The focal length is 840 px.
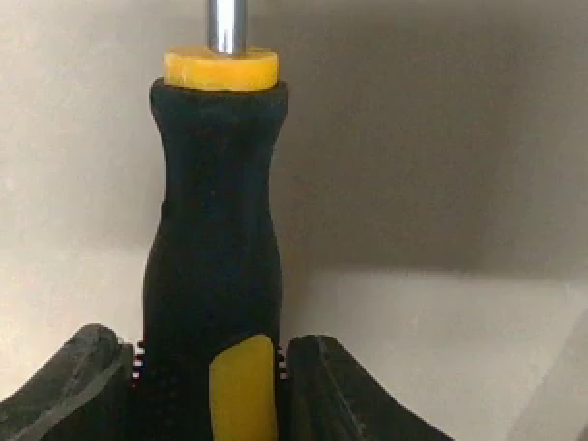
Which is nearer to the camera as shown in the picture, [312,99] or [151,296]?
[151,296]

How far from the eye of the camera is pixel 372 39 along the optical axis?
0.480 ft

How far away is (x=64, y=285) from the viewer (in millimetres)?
172

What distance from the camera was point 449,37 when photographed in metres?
0.146

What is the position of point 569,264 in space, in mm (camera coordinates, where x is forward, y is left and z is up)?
(167, -53, -9)

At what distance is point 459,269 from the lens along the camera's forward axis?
0.169 m

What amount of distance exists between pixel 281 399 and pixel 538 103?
0.226 ft

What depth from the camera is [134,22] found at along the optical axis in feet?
0.476

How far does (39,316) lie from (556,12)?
11.7cm

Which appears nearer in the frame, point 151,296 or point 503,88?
point 151,296

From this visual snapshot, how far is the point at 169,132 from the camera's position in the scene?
0.394 ft

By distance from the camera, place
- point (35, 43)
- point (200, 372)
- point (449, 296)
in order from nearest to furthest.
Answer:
point (200, 372) → point (35, 43) → point (449, 296)

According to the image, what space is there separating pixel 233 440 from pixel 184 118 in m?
0.048

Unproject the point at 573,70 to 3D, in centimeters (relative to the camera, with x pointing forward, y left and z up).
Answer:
(14.8, -4.7, 2.6)

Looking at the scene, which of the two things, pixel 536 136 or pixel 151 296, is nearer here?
pixel 151 296

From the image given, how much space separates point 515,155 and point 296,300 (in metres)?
0.051

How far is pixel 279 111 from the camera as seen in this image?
0.122 m

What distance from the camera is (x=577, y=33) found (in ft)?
0.477

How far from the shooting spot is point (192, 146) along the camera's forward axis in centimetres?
11.9

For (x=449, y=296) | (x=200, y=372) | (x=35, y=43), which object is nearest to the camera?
(x=200, y=372)

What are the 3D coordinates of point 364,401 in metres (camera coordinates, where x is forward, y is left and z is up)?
(0.104, -0.009, -0.022)

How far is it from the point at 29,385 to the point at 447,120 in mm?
86

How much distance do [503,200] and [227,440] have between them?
2.79 inches
